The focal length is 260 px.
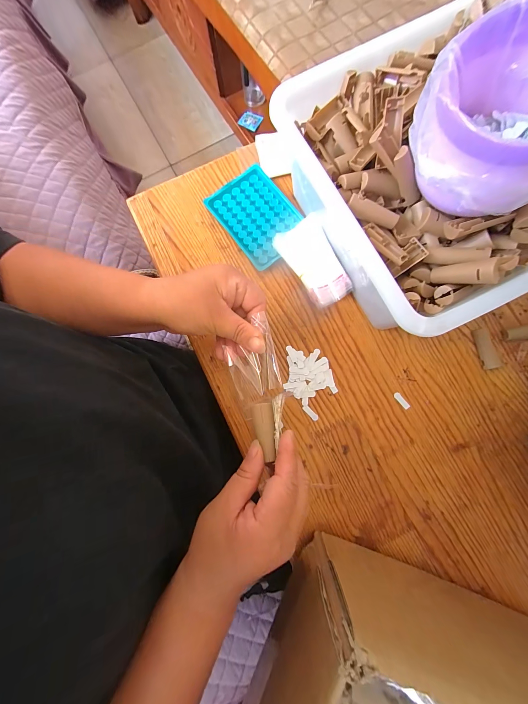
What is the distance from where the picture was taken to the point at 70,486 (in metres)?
0.179

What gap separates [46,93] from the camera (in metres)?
0.616

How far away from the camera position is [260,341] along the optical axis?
237 millimetres

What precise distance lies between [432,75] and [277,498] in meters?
0.313

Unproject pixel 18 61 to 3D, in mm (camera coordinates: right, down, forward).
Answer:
(-555, -657, 597)

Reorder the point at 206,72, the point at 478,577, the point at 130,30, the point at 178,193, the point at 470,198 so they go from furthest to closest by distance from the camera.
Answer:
the point at 130,30 > the point at 206,72 > the point at 178,193 > the point at 478,577 > the point at 470,198

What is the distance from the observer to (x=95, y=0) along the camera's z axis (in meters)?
1.126

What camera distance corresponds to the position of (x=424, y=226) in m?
0.245

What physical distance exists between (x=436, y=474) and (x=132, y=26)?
6.365 feet

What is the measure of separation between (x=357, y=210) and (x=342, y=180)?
0.035 metres

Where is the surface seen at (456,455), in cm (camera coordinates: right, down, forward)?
(22.6, 12.2, 30.9)

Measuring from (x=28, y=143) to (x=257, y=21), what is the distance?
1.599ft

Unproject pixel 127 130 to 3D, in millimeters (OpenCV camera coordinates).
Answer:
(-573, -930, 1106)

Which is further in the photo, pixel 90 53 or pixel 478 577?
pixel 90 53

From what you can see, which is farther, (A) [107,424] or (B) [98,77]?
(B) [98,77]

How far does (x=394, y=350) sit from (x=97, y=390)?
32.2 cm

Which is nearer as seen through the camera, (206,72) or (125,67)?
(206,72)

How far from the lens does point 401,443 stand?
0.314 m

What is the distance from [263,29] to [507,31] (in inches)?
18.61

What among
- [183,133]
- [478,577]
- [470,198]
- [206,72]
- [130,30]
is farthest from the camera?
[130,30]

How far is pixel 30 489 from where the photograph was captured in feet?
0.536

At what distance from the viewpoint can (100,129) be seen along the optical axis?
3.784ft

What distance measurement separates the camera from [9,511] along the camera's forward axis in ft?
0.506
